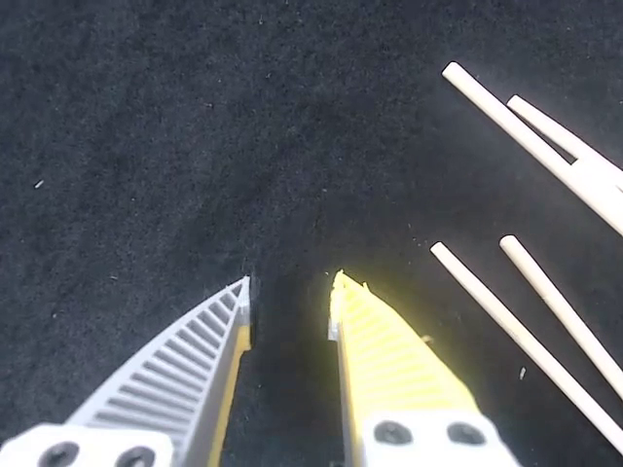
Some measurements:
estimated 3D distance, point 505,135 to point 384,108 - 4 cm.
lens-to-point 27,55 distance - 15 cm.
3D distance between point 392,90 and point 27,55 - 13 cm.
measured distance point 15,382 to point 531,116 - 20 cm.
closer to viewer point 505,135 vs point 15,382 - Point 15,382.
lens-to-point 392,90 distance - 16 cm.
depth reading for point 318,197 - 15 cm.
